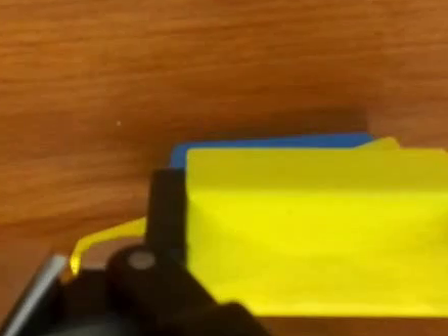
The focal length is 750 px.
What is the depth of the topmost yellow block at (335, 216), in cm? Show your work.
Real size ≈ 3.7 cm
Opposite edges: (335, 317), (336, 149)
Apparent size = √((336 - 335)² + (317 - 149)²) = 168 px
Depth = focal length · real size / apparent size = 750 · 3.7 / 168 = 16.5 cm
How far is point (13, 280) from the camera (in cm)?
11.3
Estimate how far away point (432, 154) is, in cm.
17.2
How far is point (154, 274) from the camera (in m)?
0.12
